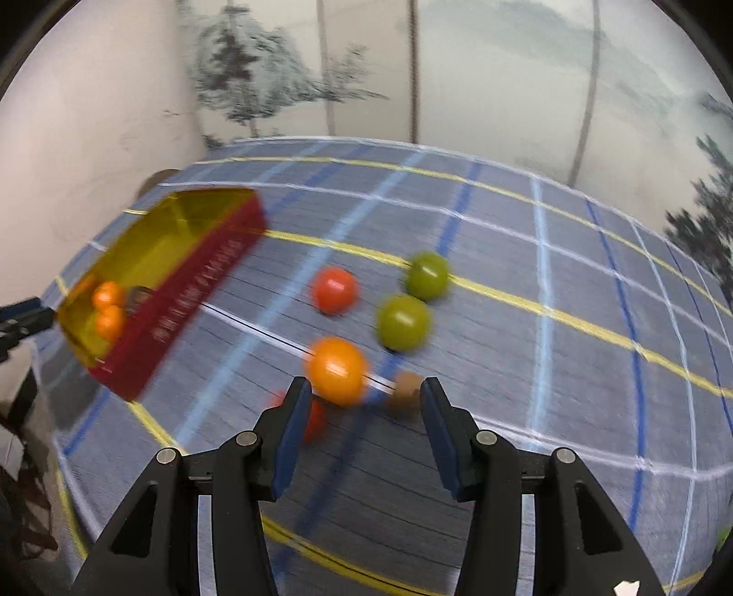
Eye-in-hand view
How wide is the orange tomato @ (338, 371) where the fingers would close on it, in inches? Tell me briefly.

The orange tomato @ (338, 371) is approximately 1.4 in in width.

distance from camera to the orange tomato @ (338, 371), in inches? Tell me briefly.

Along the camera's viewing axis, the orange tomato @ (338, 371) is 5.8 in out.

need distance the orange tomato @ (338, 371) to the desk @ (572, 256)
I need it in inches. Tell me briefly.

Taking depth into account, the orange tomato @ (338, 371) and the desk @ (572, 256) are 11.0 in apart.

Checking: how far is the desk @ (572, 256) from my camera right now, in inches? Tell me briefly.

The desk @ (572, 256) is at a depth of 9.7 in.

